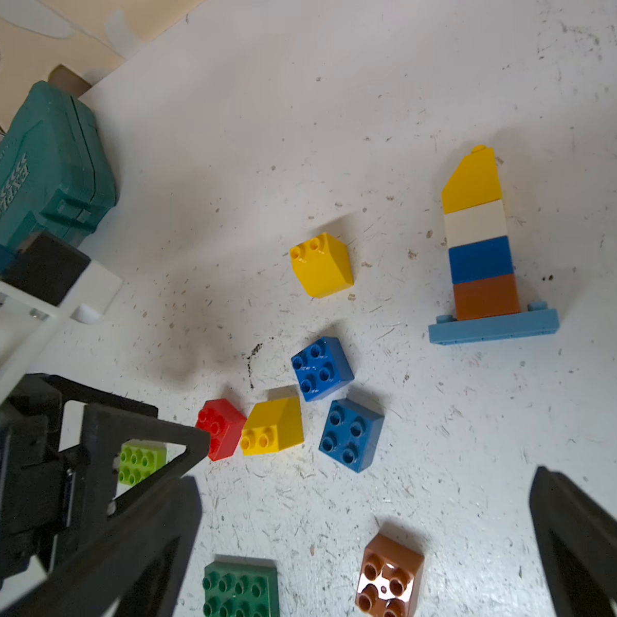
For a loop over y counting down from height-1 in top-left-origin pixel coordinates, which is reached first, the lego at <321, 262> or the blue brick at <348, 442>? the blue brick
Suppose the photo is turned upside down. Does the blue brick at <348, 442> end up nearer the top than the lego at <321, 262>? yes
